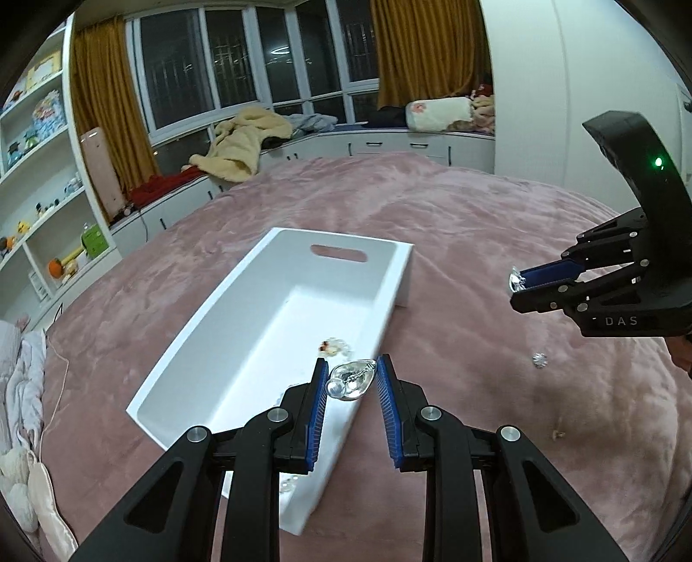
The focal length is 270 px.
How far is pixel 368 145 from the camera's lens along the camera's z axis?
1.788 m

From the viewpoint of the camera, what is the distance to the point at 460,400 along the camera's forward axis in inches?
9.80

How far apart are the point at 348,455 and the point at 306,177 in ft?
2.968

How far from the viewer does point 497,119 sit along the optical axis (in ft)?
3.057

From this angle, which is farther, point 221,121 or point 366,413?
point 221,121

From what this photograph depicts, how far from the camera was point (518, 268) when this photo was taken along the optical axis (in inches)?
15.05

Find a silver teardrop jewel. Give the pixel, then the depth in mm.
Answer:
(349, 381), 117 mm

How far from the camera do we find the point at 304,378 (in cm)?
29.4

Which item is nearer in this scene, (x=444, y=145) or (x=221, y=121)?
(x=444, y=145)

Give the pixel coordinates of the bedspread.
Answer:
[476, 216]

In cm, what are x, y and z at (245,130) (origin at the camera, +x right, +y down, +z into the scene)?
(-78.7, -127.5, 161.3)

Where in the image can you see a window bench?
(303, 134)

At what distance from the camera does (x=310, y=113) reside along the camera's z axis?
244.3cm

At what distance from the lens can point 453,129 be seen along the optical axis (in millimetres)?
1364

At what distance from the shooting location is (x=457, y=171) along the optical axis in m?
0.771

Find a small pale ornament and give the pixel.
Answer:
(334,346)

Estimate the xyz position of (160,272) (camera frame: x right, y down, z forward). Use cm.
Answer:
(-50.3, -6.8, 57.8)

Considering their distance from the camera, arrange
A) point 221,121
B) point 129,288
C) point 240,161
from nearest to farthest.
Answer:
1. point 129,288
2. point 240,161
3. point 221,121

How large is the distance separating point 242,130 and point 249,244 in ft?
5.597

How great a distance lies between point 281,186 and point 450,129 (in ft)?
4.041

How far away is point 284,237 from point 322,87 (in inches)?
116.20

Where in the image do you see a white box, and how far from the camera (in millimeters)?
[242,303], 295 millimeters
